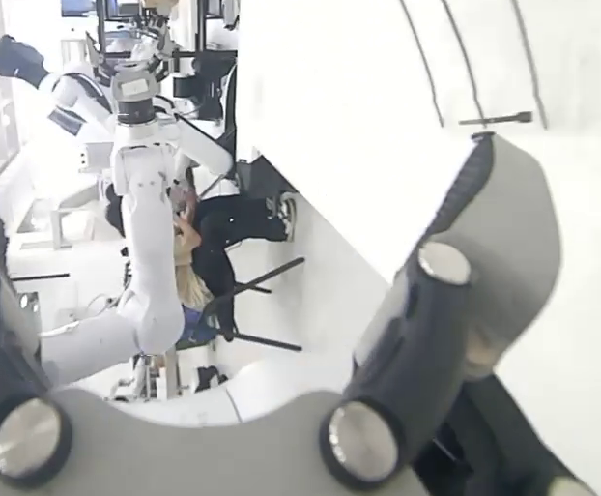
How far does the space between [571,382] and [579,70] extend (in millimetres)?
153

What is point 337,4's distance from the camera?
414 millimetres

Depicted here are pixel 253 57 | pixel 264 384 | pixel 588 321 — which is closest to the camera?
pixel 588 321

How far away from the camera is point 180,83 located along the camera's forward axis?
296.6 cm

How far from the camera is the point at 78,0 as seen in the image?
12.643ft

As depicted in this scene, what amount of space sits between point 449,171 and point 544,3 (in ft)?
0.380

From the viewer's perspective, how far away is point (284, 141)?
60.1 centimetres

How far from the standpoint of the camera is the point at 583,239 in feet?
0.798

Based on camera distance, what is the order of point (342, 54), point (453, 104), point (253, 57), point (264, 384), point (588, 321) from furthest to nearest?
point (253, 57), point (264, 384), point (342, 54), point (453, 104), point (588, 321)

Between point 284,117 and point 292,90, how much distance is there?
46 millimetres

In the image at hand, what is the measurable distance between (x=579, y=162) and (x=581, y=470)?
151mm

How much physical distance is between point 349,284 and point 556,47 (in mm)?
1785

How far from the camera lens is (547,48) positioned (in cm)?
23.5

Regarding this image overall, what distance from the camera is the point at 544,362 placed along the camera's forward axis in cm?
28.1

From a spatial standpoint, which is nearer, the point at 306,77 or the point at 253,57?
the point at 306,77

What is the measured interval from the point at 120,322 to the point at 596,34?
0.779 m

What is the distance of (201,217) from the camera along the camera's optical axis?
2414 mm

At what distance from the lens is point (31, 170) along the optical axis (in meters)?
5.453

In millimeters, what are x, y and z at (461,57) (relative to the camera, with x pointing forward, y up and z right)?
(287, 126, 104)

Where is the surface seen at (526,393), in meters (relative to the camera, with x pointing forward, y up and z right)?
(0.297, -0.072, 0.119)

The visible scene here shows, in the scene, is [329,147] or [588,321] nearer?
[588,321]

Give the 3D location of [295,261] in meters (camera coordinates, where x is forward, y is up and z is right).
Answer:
(2.444, -0.038, -0.034)

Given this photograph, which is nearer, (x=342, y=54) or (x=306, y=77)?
(x=342, y=54)
